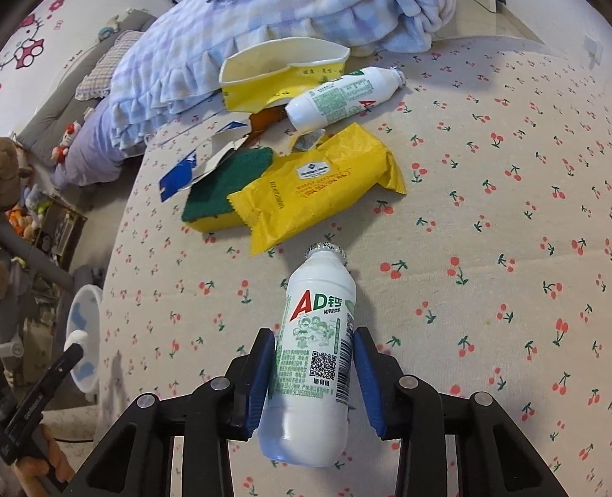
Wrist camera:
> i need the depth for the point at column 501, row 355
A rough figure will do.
11 centimetres
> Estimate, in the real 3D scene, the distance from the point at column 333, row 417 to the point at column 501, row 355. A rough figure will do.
11 centimetres
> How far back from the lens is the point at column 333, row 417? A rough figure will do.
8 centimetres
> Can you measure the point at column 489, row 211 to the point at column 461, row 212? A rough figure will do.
2 centimetres
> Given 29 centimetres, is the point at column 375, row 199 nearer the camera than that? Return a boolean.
true
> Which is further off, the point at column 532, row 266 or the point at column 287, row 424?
the point at column 532, row 266
